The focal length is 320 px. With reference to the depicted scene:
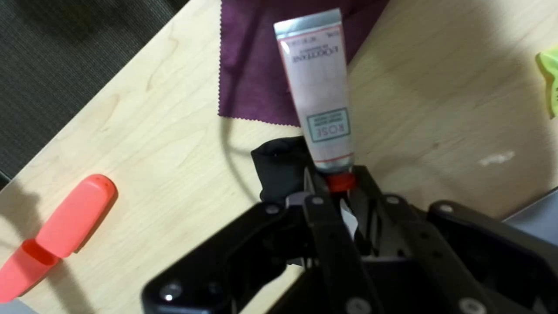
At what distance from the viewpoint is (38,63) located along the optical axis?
112.8 centimetres

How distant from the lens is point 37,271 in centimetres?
33.2

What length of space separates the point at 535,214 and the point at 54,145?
19.14 inches

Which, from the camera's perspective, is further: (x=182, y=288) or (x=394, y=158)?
(x=394, y=158)

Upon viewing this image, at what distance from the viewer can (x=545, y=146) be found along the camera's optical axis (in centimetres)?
29.6

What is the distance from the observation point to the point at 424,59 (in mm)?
276

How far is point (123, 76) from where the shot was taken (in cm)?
30.0

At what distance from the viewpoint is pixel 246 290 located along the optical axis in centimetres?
10.5

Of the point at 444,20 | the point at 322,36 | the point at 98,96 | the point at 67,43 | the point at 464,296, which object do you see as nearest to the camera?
the point at 464,296

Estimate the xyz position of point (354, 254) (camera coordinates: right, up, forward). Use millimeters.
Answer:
(21, -27, 90)

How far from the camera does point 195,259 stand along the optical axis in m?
0.094

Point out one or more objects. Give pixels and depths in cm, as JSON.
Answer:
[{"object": "napkin", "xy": [261, 83], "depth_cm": 29.1}, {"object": "red case", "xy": [76, 216], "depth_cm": 32.5}]

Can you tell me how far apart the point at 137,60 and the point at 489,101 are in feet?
1.050

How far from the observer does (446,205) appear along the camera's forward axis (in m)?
0.124

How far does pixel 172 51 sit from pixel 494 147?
30.9 cm

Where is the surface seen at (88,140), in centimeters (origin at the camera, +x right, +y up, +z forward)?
(-19.2, 1.7, 32.1)

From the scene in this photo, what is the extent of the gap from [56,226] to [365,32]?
352 mm

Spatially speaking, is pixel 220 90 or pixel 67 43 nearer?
pixel 220 90
